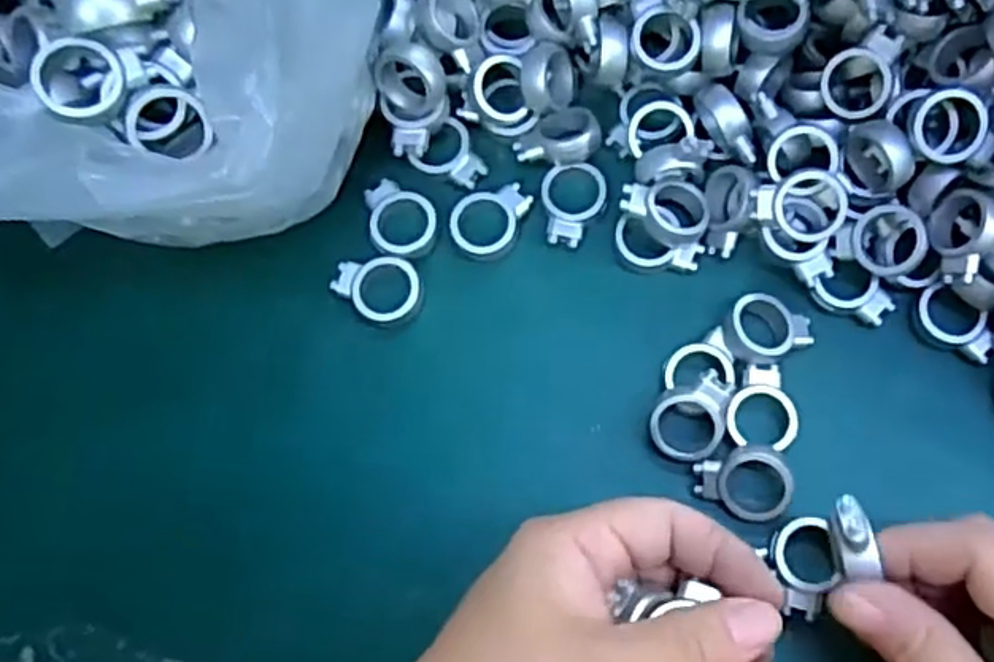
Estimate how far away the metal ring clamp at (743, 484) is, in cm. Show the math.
Opposite edges: (694, 486), (794, 486)
True size: about 3.5 cm
Size in pixels = 794 - 694 = 100 px
Focal length: about 880 px
Distance from the camera = focal length * true size / size in pixels = 880 * 3.5 / 100 = 30.8 cm
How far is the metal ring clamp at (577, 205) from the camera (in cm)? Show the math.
Opposite edges: (574, 163), (574, 248)
True size: about 3.3 cm
Size in pixels = 248 - 163 = 85 px
Distance from the camera = focal length * true size / size in pixels = 880 * 3.3 / 85 = 34.2 cm
